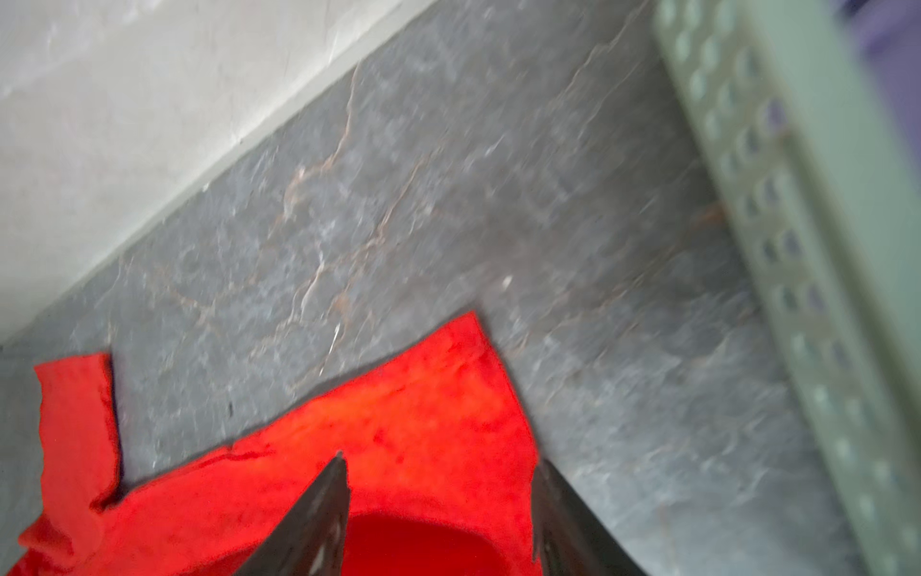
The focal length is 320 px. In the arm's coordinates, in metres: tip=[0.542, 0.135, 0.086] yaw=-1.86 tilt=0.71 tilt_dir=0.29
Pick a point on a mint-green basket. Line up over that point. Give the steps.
Mint-green basket: pixel (826, 138)
Going straight down, the gripper lands at: (500, 413)
Error right in the picture ≈ 0.081 m
Error up in the picture ≈ 0.070 m
Picture right, in the arm's axes = (cos(yaw), sin(yaw)) = (cos(-1.86), sin(-1.86)) = (-0.285, -0.958)
Picture up, in the arm's axes = (-sin(yaw), cos(yaw)) = (0.958, -0.285)
Move = error right × picture right + error up × picture up = 0.081 × (-0.285, -0.958) + 0.070 × (0.958, -0.285) = (0.044, -0.098) m
Goal = tip + move = (0.542, 0.135) + (0.044, -0.098) = (0.586, 0.037) m
Distance to move = √(0.044² + (-0.098)²) = 0.107 m
Lined up already (within 0.02 m)? 0.107 ≥ 0.02, so no
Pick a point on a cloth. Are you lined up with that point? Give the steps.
Cloth: pixel (427, 423)
Going straight down, the gripper lands at: (500, 413)
Error right in the picture ≈ -0.040 m
Error up in the picture ≈ -0.009 m
Picture right, in the arm's axes = (cos(yaw), sin(yaw)) = (cos(-1.86), sin(-1.86)) = (-0.285, -0.958)
Picture up, in the arm's axes = (-sin(yaw), cos(yaw)) = (0.958, -0.285)
Move = error right × picture right + error up × picture up = -0.040 × (-0.285, -0.958) + (-0.009) × (0.958, -0.285) = (0.003, 0.041) m
Goal = tip + move = (0.542, 0.135) + (0.003, 0.041) = (0.545, 0.176) m
Distance to move = √(0.003² + 0.041²) = 0.041 m
Lined up (within 0.02 m)? 0.041 ≥ 0.02, so no
